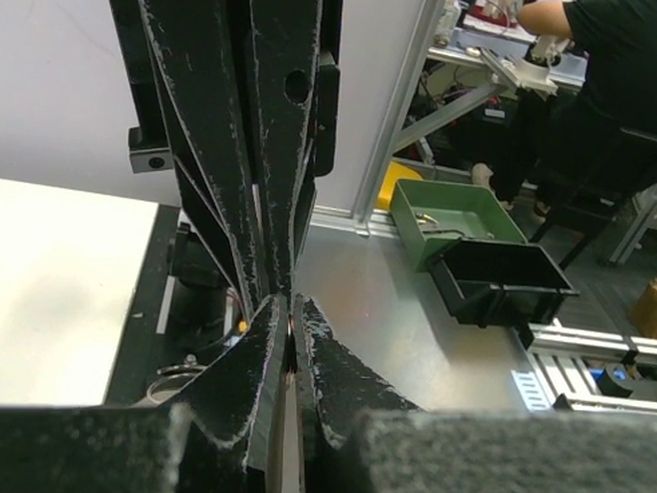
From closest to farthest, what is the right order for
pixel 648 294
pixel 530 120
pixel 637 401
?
pixel 637 401 → pixel 530 120 → pixel 648 294

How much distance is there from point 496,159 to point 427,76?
49.6 cm

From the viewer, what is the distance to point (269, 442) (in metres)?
0.065

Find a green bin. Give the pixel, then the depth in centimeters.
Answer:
(456, 218), 106.8 centimeters

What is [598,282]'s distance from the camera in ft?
8.387

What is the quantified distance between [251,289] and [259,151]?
42mm

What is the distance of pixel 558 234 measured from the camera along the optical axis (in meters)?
2.181

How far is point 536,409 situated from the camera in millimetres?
736

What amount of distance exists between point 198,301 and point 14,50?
46.5 centimetres

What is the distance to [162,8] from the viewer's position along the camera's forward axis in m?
0.151

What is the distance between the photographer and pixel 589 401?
75.1cm

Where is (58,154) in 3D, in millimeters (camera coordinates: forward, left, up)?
(879, 422, 144)

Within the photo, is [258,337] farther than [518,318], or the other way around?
[518,318]

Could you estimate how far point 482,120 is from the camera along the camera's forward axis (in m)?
2.416

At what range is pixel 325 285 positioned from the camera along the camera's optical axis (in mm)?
827

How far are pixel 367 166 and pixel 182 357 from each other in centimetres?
44.9

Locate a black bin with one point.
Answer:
(509,285)

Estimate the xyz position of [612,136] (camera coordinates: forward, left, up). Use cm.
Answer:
(169.6, -81.8, 31.7)

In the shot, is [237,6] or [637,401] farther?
[637,401]
